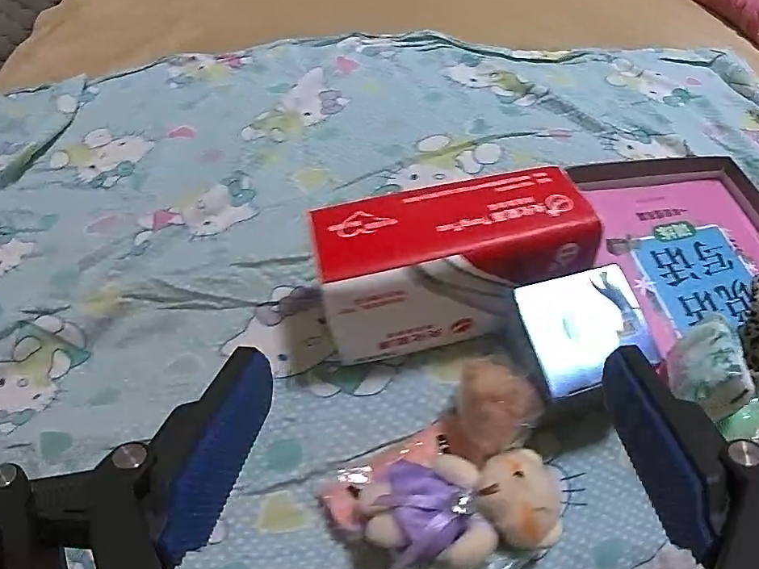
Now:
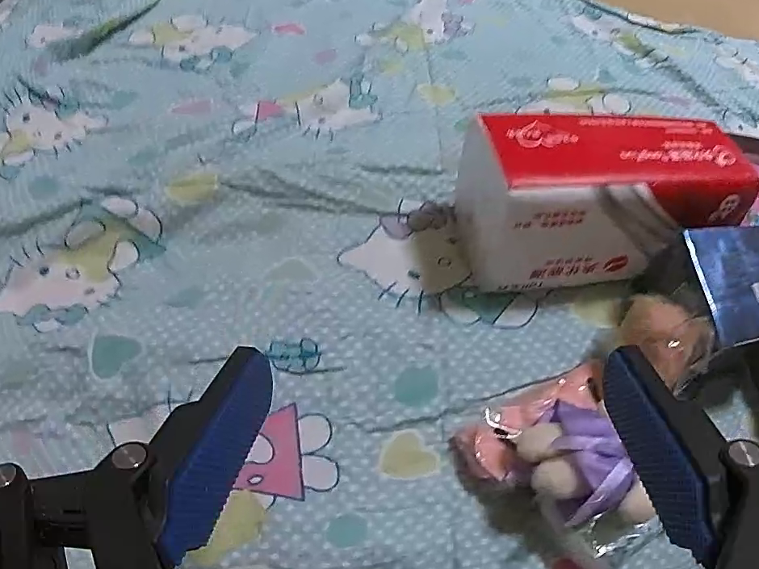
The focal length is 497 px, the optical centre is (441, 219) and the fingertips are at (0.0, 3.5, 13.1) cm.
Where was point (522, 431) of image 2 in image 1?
[367, 489]
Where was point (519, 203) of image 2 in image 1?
[336, 294]
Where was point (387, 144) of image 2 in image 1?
[261, 238]
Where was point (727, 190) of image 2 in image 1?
[561, 241]
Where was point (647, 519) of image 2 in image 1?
[486, 562]
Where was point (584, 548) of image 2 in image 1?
out of view
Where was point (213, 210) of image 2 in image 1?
[122, 318]
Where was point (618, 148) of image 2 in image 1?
[437, 222]
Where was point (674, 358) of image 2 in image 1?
[504, 415]
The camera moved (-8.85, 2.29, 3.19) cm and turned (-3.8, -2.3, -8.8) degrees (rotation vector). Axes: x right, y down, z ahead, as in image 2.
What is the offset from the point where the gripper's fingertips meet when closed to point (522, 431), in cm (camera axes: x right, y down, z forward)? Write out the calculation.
In image 1: (367, 489)
Lens distortion: too large to triangulate
Depth by eye ≈ 22.0 cm
Right of the camera ≈ 3.9 cm
Down from the camera ≈ 10.1 cm
Offset = (right, down, depth) − fingertips = (3.9, 10.1, 22.0) − (0.0, 3.5, 13.1) = (3.9, 6.6, 8.9) cm
Would closing now pinch that exact spot? no
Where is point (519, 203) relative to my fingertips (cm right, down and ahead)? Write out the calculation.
In image 1: (336, 294)
Lens distortion: small
Without the rotation = (336, 294) rotated by (3.8, 2.3, 8.8) degrees = (350, 245)
Shift in x = 350 − 519 = -169 px
Pixels from centre = 350 − 441 = -91 px
Depth = (focal length × move right − pixels from centre × move ahead) / shift = (497 × (-8.85) − (-91) × 3.19) / (-169) = (-4398.45 − (-290.29)) / (-169) = -4108.16 / (-169) = 24.3 cm
Right of the camera = (x − centre x) × depth / focal length = (519 − 441) × 24.3 / 497 = 3.8 cm
Down from the camera = (y − centre y) × depth / focal length = (203 − 219) × 24.3 / 497 = -0.8 cm
Offset = (right, down, depth) − fingertips = (3.8, -0.8, 24.3) − (0.0, 3.5, 13.1) = (3.8, -4.3, 11.2) cm
Would closing now pinch that exact spot? no
